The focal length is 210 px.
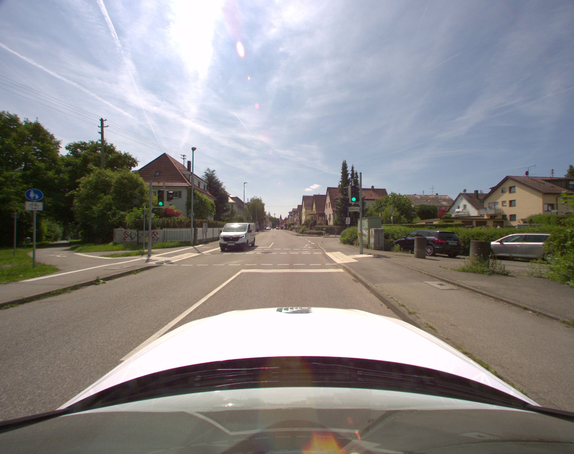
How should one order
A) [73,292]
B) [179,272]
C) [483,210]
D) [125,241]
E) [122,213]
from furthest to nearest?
[483,210] > [122,213] > [125,241] > [179,272] > [73,292]

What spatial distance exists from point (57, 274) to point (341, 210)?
34.3 meters

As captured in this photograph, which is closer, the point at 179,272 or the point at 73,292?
the point at 73,292

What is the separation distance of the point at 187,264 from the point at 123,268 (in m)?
2.37

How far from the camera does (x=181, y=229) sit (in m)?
18.0

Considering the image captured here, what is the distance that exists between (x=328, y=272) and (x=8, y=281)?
9370 mm

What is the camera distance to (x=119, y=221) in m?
20.1

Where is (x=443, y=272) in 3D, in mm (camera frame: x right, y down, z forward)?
(4478, 1362, 6299)

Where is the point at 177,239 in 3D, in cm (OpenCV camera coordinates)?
(-949, 115, 1804)

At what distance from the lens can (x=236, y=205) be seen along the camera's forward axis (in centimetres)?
6510

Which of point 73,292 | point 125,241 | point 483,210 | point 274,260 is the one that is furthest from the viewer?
point 483,210

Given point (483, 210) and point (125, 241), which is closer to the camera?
point (125, 241)

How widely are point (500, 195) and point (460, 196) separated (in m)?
14.5

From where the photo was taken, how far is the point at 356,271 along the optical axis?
7118mm

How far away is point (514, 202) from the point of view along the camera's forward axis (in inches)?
1633

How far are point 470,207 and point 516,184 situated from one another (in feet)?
48.7

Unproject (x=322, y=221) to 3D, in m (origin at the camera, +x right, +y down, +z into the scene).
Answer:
(7.57, -0.98, 52.20)

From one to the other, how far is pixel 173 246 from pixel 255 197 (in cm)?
5751

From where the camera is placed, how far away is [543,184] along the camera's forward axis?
1527 inches

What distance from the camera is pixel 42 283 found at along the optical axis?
19.5 ft

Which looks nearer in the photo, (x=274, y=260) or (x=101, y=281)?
(x=101, y=281)

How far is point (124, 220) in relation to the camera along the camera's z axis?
2010 cm

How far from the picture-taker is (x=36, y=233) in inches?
1508
